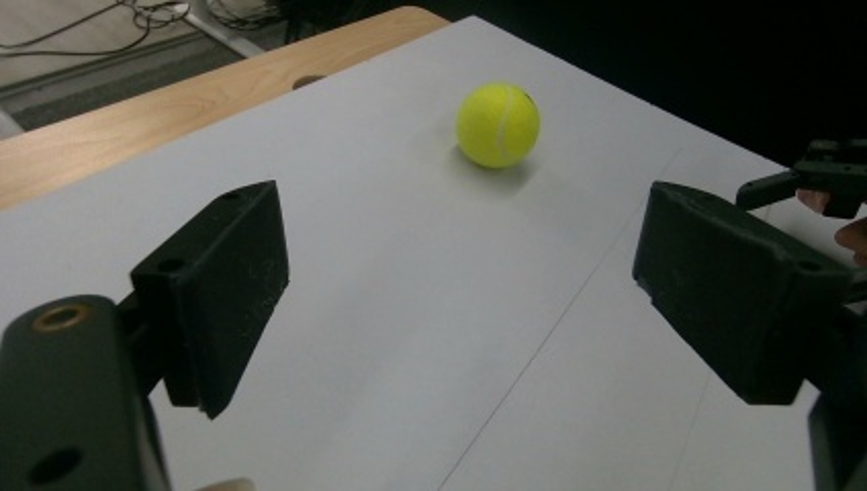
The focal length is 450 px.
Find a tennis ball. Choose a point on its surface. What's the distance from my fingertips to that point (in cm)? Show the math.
Where the fingertips would meet: pixel (452, 226), depth: about 10.8 cm
Tennis ball: pixel (497, 115), depth: about 32.8 cm
Ahead = object depth - fingertip depth = 32.8 - 10.8 = 22.0 cm
Right of the fingertips: about 4.3 cm
Down from the fingertips: about -9.1 cm
Total distance = sqrt(ahead^2 + right^2 + down^2) = sqrt(22.0^2 + 4.3^2 + (-9.1)^2) = 24.2 cm
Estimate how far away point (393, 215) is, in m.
0.319
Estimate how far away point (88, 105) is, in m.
1.391
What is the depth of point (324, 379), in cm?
23.4
